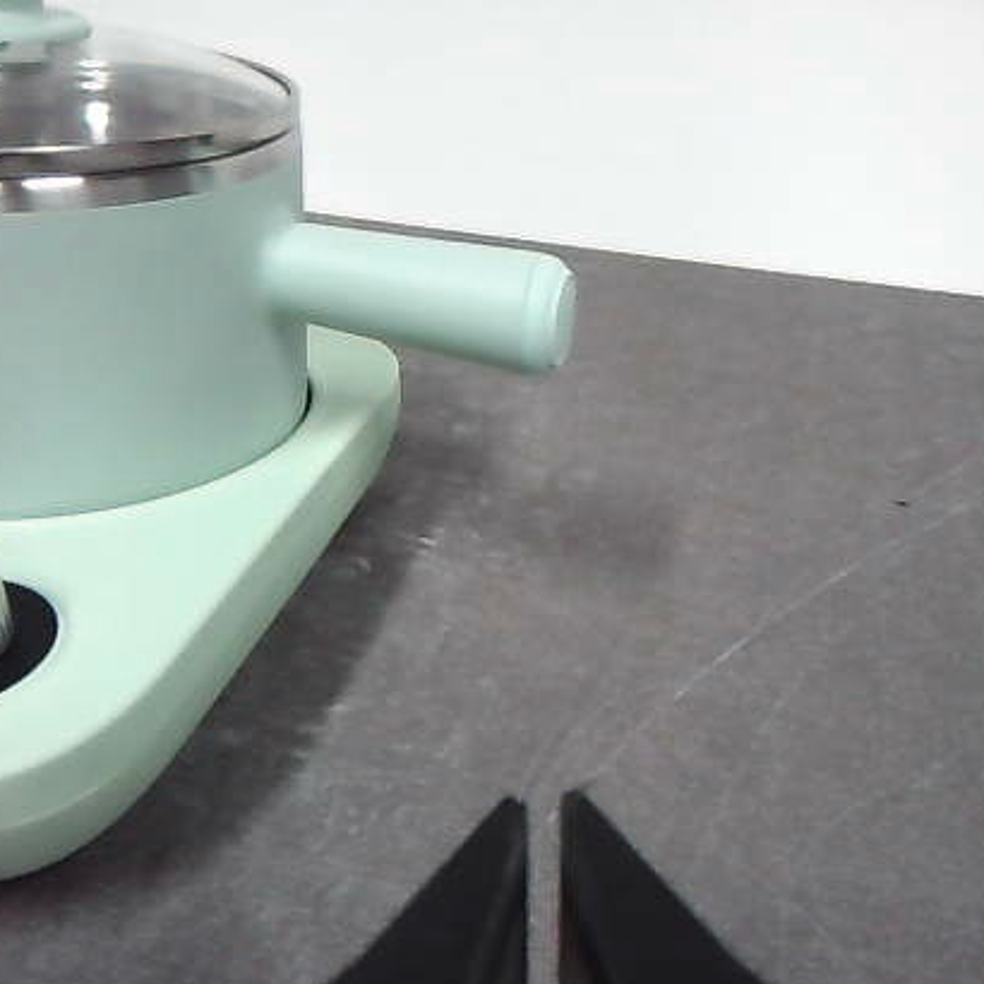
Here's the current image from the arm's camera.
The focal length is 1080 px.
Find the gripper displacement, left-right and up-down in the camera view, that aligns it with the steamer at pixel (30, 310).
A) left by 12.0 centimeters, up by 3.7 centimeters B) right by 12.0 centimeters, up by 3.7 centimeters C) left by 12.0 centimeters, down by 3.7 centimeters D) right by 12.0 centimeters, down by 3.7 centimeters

A) left by 12.0 centimeters, up by 3.7 centimeters

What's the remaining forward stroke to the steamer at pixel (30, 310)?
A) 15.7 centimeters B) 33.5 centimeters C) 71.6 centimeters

A) 15.7 centimeters

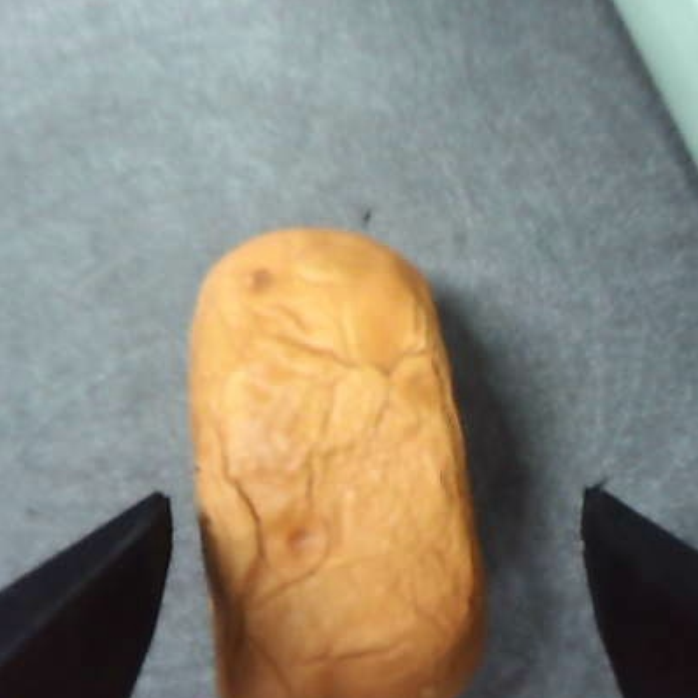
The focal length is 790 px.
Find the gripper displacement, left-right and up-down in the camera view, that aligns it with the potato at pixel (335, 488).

Left by 0.7 centimeters, up by 0.6 centimeters.

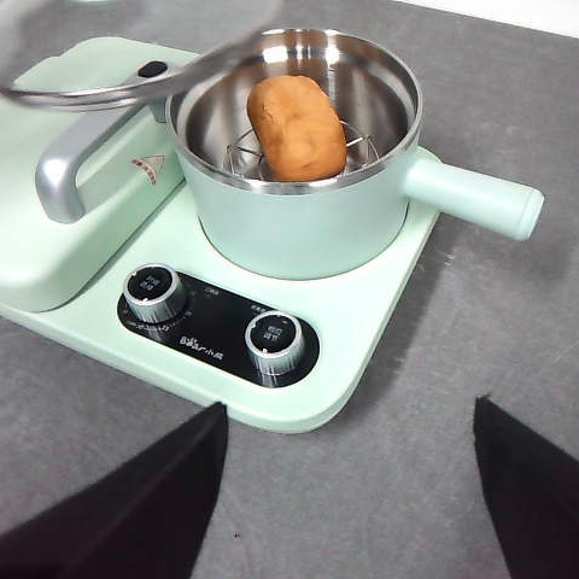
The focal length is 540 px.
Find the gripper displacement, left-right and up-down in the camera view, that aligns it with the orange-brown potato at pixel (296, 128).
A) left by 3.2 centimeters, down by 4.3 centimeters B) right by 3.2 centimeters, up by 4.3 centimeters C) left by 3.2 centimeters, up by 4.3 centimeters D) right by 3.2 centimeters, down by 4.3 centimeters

C) left by 3.2 centimeters, up by 4.3 centimeters

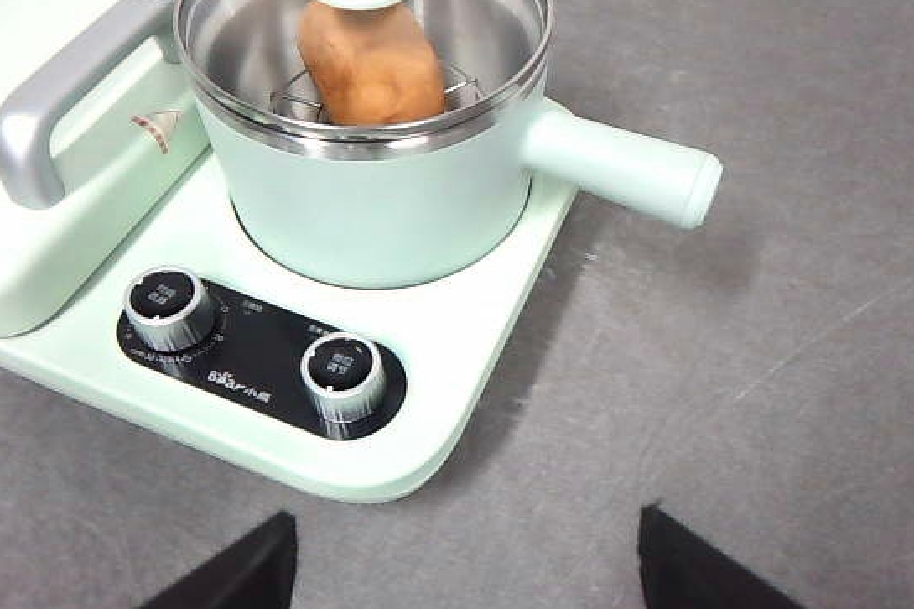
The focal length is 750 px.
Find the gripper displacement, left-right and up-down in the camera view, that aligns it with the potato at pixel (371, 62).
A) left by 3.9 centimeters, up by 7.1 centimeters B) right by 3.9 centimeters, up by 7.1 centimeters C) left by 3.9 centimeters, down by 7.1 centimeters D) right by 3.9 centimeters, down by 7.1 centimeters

A) left by 3.9 centimeters, up by 7.1 centimeters

